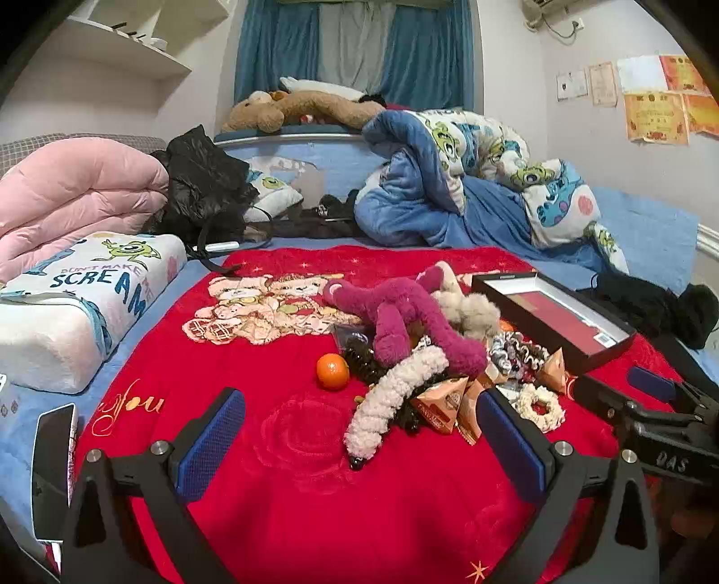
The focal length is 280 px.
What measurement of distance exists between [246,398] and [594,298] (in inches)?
31.79

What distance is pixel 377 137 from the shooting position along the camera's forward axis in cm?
93.8

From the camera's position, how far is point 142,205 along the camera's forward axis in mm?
740

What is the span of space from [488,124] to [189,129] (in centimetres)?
157.5

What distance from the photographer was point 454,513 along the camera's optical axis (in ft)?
0.500

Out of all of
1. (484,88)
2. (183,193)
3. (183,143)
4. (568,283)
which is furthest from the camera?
(484,88)

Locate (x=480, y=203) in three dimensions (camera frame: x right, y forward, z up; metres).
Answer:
(0.481, 0.968, 0.416)

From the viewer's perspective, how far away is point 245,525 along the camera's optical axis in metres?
0.134

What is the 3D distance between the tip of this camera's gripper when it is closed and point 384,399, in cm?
9.8

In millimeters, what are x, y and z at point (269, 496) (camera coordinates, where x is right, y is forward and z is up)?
(-67, 161, -140)

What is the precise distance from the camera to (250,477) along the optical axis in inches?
6.83

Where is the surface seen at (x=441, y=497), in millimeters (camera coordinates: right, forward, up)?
(62, 167, -145)

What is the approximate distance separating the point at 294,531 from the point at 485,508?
0.462ft

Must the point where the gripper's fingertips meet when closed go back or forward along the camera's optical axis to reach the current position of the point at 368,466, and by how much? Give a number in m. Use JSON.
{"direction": "forward", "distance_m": 0.068}

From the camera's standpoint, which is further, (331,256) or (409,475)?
(331,256)

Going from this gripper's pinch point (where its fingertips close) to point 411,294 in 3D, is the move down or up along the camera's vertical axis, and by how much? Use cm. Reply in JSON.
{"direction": "up", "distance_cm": 5.2}

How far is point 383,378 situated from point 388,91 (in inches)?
83.72

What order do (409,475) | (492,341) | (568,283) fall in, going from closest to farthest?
(409,475)
(492,341)
(568,283)

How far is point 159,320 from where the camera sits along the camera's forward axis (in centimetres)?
39.2

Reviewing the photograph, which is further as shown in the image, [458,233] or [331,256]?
[458,233]

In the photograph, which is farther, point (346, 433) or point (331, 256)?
point (331, 256)

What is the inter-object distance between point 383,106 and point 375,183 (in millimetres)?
564

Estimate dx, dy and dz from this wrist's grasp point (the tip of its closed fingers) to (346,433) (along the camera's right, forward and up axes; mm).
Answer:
(-11, 85, -71)

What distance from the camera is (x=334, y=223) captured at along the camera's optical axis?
42.05 inches

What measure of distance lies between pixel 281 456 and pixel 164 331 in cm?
28.8

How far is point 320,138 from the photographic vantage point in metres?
1.184

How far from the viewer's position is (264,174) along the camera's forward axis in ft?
4.010
